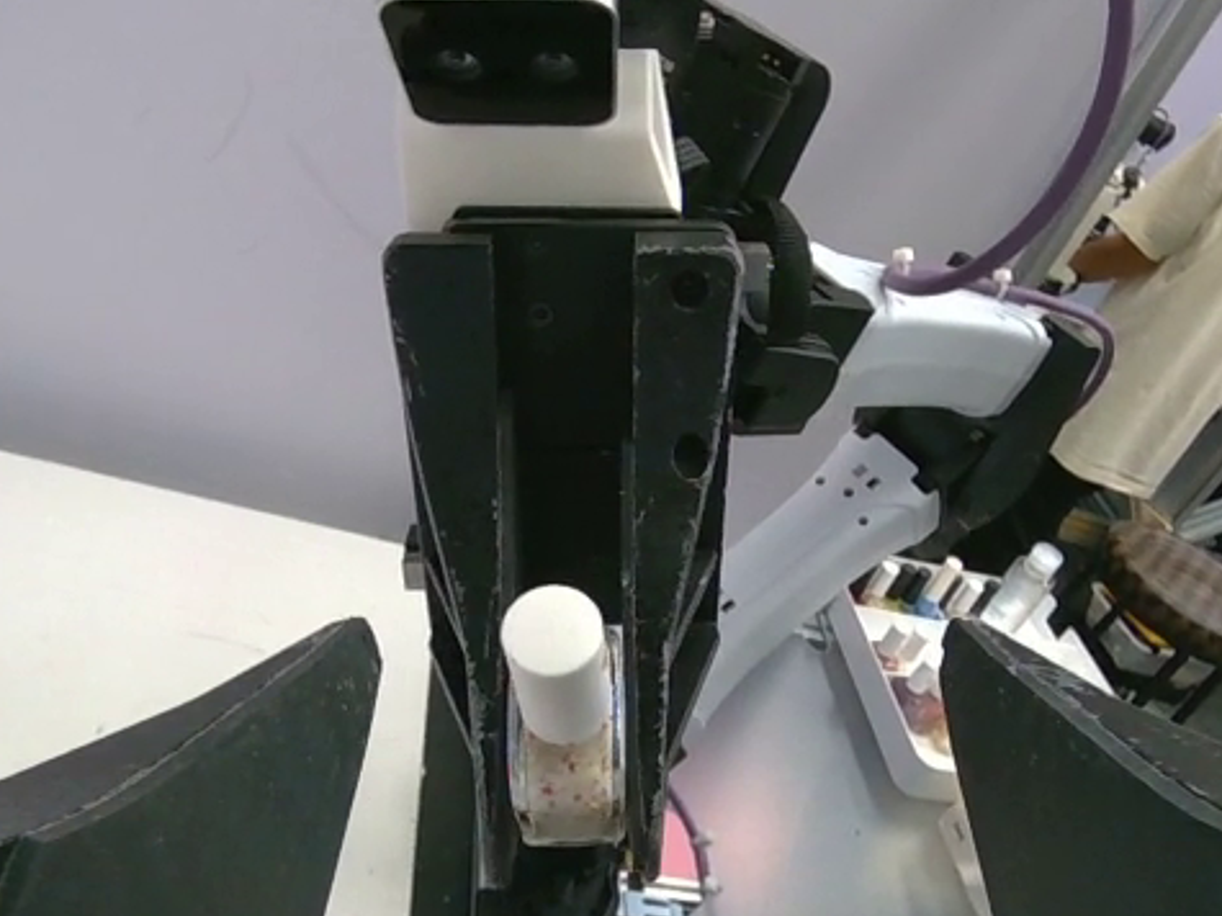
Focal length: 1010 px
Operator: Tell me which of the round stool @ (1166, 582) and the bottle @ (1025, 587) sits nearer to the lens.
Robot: The bottle
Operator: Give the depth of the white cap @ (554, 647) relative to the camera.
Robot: 16 centimeters
